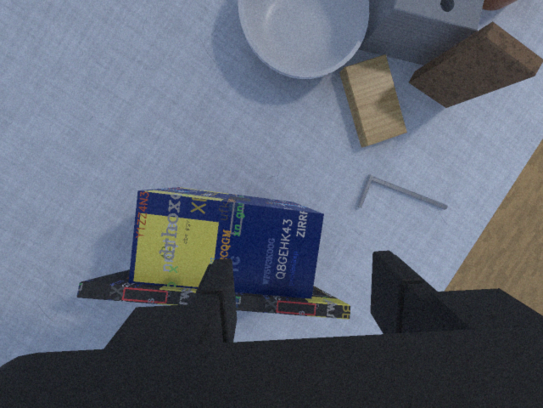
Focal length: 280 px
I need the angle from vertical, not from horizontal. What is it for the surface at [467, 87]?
0°
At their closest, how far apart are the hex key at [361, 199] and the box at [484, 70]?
0.076 m
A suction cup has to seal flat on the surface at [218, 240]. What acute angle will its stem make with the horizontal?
90°
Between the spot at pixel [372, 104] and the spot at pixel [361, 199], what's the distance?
0.075 m
